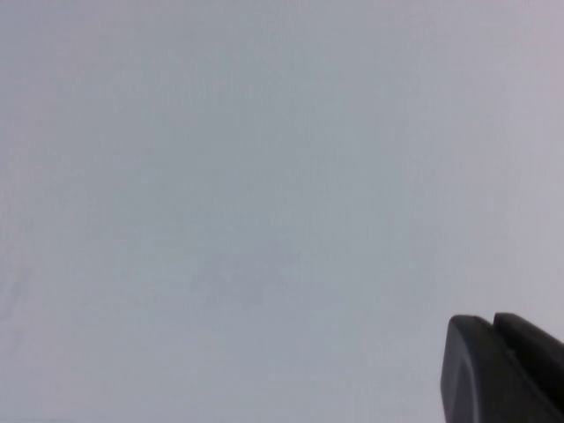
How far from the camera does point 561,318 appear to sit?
0.289 metres

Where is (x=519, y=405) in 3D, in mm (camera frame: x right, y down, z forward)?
(35, 27, 78)

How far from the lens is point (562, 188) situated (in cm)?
28.6

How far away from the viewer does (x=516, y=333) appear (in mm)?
100

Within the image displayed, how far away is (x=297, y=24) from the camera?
0.287 metres

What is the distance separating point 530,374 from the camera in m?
0.088

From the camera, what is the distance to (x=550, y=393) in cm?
8.6

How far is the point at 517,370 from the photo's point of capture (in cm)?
8.7

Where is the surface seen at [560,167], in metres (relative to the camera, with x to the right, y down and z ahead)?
(0.150, -0.027, 0.286)

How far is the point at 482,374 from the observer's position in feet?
0.285

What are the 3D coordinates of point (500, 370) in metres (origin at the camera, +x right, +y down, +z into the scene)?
(0.036, 0.025, 0.087)

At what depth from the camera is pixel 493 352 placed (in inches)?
3.65
